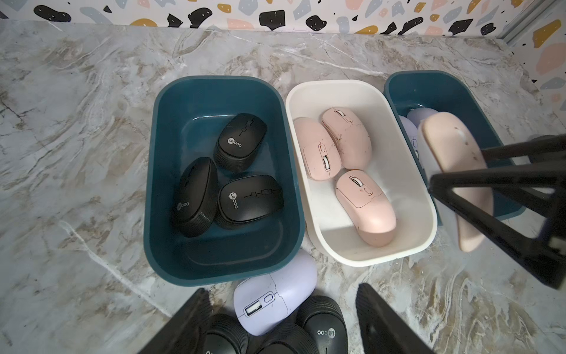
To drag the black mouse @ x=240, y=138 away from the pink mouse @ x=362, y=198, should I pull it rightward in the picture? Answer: no
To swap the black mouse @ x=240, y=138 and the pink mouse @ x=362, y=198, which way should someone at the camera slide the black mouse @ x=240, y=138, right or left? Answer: right
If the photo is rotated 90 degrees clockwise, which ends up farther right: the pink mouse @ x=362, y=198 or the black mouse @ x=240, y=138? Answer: the black mouse
